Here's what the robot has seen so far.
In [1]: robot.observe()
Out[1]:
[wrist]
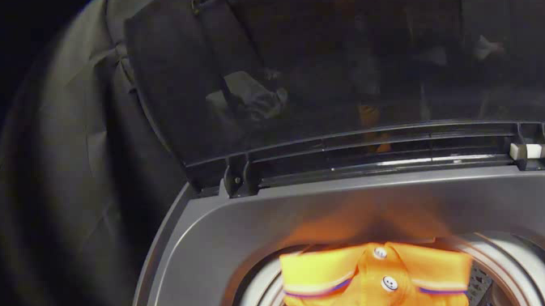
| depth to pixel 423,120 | 5.7 inches |
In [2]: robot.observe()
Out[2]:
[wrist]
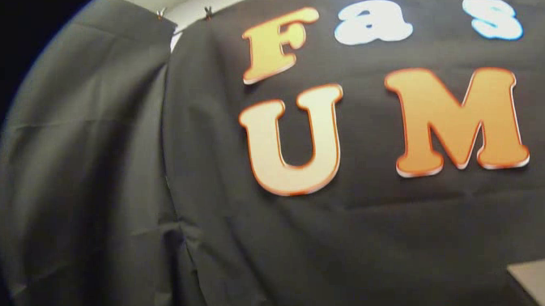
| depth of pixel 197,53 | 39.0 inches |
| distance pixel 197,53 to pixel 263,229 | 32.3 inches |
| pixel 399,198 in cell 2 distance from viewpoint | 24.1 inches |
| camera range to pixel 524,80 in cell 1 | 4.0 inches |
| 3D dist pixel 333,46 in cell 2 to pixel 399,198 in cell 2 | 22.4 inches |
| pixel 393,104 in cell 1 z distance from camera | 5.8 inches |
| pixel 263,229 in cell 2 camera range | 31.6 inches |
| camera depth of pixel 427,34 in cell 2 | 25.4 inches |
